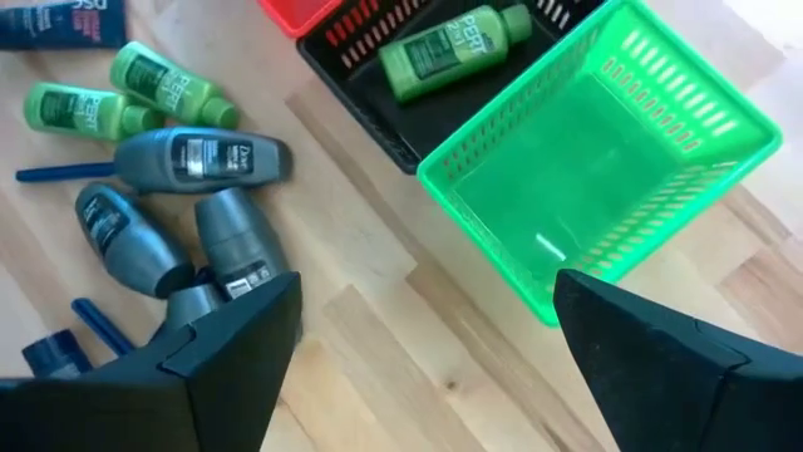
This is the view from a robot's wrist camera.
If only the right half of the picture were kept, would the grey bottle at <143, 255> be cropped out? Format: JSON
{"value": "yes"}
If I flick the green bottle at <146, 75> sideways toward whichever left-or-right border of the image is farthest, does it go right or left? Format: JSON
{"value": "right"}
